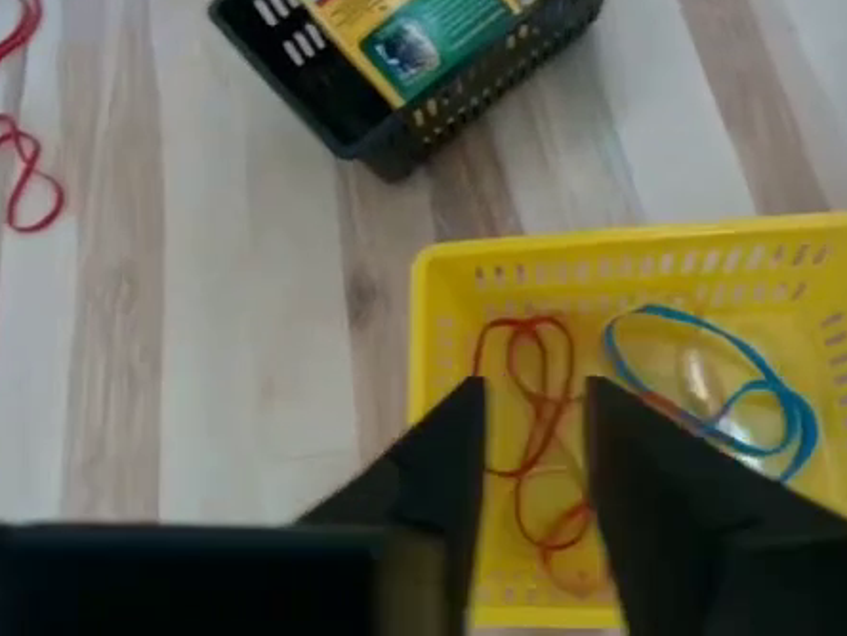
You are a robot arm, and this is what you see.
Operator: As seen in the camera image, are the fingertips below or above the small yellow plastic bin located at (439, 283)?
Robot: The fingertips appear below the small yellow plastic bin located at (439, 283) in the camera image.
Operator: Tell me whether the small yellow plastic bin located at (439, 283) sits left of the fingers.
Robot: yes
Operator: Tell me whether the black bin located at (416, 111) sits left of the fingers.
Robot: yes
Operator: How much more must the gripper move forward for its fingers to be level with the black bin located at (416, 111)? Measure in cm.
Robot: That'd be 15.4 centimetres.
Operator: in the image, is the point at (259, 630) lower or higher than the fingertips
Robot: The point at (259, 630) is lower in the image.
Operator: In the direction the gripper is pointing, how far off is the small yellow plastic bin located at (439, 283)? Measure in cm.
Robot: 10.4 centimetres.
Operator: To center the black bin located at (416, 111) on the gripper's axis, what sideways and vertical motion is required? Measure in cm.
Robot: It's 3.4 centimetres to the left and 3.8 centimetres up.
